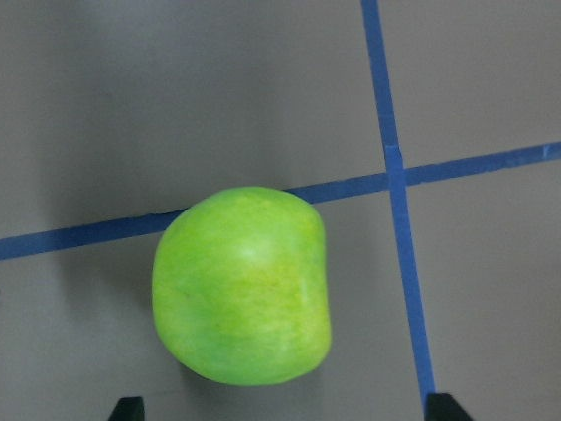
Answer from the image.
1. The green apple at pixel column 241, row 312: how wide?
66 millimeters
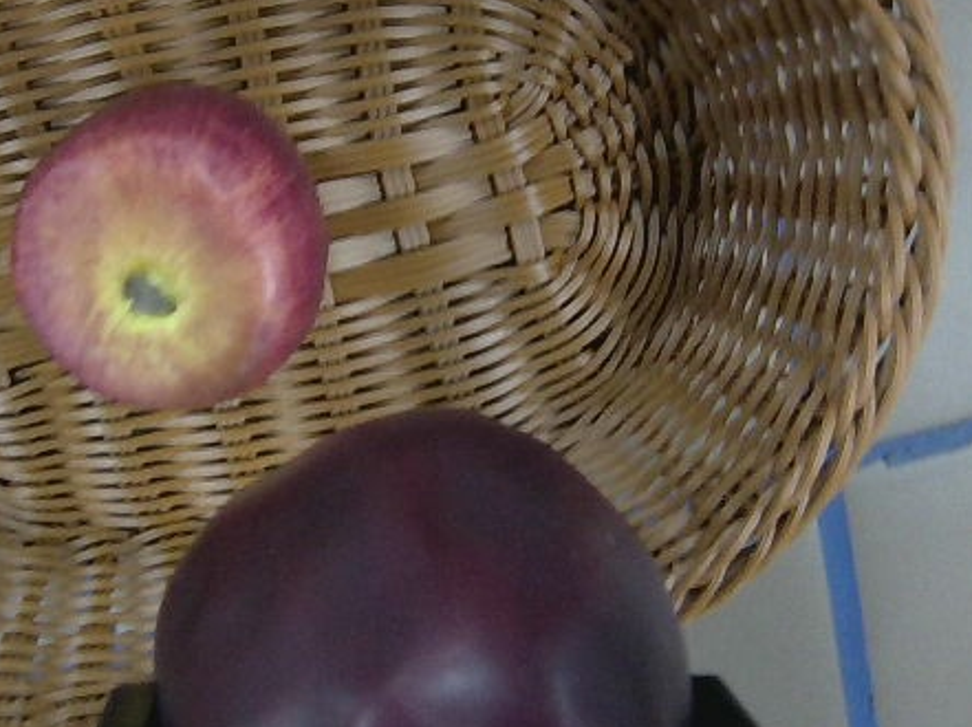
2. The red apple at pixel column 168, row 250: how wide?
73 millimeters
